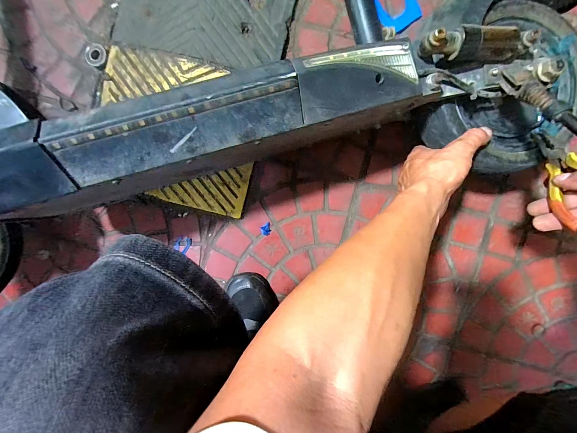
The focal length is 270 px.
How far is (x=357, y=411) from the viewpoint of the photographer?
0.156m

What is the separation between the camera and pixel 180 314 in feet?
0.488

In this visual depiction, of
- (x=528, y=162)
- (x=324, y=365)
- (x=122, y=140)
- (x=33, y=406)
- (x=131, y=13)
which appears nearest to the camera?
(x=33, y=406)

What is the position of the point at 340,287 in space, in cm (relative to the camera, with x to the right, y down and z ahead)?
(3.7, 5.1, 19.0)

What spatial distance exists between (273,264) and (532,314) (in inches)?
19.65

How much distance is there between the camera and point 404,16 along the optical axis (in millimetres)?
475

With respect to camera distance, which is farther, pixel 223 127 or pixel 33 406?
pixel 223 127

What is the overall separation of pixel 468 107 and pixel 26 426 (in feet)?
1.608

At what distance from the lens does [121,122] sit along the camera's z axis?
0.872ft

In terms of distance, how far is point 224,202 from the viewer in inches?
19.29

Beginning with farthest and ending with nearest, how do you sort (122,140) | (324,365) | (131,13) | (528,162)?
(131,13), (528,162), (122,140), (324,365)

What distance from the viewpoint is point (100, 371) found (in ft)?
0.351

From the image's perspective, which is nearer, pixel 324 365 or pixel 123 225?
pixel 324 365

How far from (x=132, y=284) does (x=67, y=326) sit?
0.031 metres

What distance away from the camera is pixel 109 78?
19.32 inches

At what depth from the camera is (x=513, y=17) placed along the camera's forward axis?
14.13 inches

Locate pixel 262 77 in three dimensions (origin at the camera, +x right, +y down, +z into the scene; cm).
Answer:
(-2.6, -13.9, 26.9)

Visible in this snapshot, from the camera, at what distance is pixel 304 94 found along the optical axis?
0.926 ft

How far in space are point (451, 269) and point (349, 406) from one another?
44.5 cm

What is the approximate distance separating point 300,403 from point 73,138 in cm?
30.3

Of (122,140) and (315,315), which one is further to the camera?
(122,140)

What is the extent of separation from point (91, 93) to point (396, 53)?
20.89 inches

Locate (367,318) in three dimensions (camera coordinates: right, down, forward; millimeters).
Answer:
(54, 70, 183)
